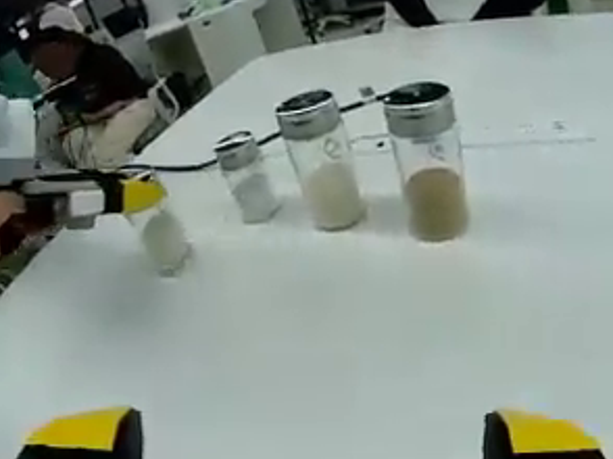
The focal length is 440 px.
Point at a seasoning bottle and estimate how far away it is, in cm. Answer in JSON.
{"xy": [309, 119], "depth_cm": 35.5}
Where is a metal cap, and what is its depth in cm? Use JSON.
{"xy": [422, 109], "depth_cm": 30.2}
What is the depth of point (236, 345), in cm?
33.2
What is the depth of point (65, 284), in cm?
48.7
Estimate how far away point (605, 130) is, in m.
0.415
